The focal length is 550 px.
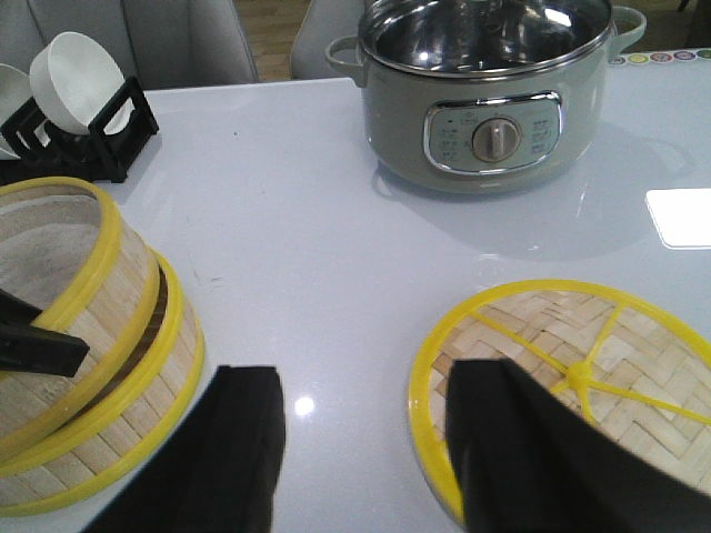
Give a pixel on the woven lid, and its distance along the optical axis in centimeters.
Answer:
(571,384), 35.7 centimeters

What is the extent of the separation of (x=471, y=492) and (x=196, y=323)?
40.7 centimetres

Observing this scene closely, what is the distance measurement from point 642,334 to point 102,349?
0.36 metres

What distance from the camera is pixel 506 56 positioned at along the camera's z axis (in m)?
0.56

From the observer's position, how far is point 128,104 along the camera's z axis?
2.284 feet

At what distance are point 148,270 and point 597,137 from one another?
499 mm

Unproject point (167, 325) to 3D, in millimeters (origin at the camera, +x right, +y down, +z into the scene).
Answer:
(-134, 52, 399)

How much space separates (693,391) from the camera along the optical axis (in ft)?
1.18

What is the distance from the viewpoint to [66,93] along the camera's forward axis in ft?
2.05

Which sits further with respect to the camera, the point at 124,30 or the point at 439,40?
the point at 124,30

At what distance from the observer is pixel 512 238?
519mm

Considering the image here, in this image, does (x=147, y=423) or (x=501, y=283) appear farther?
(x=501, y=283)

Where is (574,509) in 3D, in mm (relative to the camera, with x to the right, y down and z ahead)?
(28, 32, 69)

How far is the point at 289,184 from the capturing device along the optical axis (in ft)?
2.05

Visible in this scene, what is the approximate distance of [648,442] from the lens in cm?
33.3

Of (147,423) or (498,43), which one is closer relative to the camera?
(147,423)

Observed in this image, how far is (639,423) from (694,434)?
1.31 inches

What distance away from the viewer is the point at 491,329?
41.2 cm
